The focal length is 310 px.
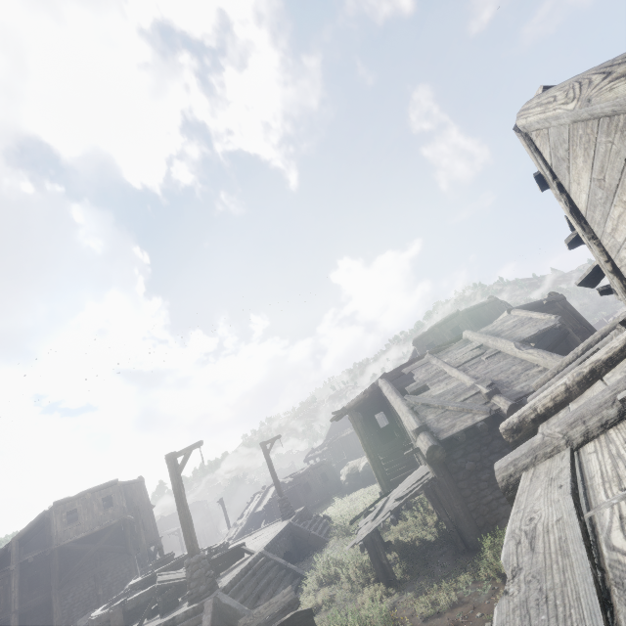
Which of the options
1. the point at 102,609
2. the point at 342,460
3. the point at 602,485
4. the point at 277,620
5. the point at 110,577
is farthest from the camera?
the point at 342,460

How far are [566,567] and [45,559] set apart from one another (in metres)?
38.6

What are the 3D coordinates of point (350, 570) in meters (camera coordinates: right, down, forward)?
(1.20, 8.22, 9.98)

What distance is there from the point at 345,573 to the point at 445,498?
459cm

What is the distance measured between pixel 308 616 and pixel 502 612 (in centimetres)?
790

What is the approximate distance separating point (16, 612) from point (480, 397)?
33816 millimetres

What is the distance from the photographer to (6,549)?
2344cm

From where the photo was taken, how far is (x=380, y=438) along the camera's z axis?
814 inches

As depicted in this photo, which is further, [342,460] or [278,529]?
[342,460]

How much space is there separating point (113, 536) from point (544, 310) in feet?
117

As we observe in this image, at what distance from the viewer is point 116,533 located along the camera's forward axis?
2683cm

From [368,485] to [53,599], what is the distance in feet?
81.9

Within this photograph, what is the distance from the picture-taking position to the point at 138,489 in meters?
29.6

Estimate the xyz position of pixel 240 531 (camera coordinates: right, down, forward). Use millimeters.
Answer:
(-6970, 20909, 29938)

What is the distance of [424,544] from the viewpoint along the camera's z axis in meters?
10.2

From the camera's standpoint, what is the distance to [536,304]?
49.0 feet

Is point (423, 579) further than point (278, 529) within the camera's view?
No

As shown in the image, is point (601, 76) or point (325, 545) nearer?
point (601, 76)

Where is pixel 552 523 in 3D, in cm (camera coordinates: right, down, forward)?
(113, 99, 148)

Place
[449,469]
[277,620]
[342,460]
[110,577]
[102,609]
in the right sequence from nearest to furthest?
[277,620]
[449,469]
[102,609]
[110,577]
[342,460]

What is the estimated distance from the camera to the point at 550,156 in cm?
449

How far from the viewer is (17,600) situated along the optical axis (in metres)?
22.1

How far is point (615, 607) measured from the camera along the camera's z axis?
0.94 m
